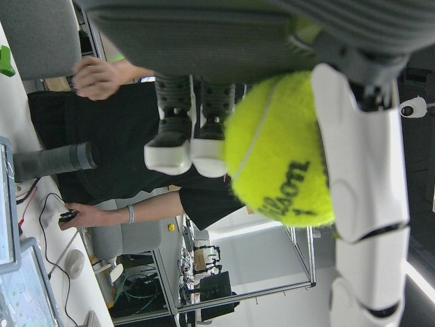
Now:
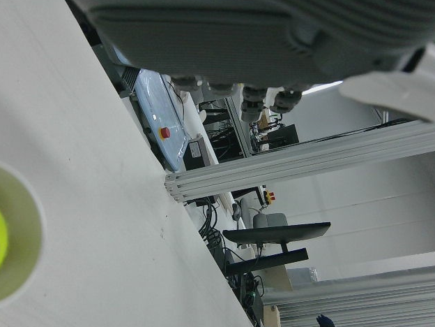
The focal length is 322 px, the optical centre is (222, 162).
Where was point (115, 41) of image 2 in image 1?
on the gripper
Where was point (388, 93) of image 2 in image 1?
moved
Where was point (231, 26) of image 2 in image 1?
on the gripper
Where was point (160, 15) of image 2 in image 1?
on the gripper
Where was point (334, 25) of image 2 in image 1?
on the gripper
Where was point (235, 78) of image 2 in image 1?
on the gripper
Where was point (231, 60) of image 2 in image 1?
on the gripper
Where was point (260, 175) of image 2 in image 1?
out of view
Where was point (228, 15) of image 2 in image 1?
on the gripper
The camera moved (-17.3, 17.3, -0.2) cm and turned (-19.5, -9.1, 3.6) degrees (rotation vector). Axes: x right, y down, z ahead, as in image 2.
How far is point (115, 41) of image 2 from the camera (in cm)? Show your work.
Same point in image 1: it moves with the camera, so can't triangulate
Depth ≈ 7.7 cm
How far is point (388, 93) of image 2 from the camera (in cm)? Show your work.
Same point in image 1: it moved, so can't triangulate
Depth ≈ 10.2 cm
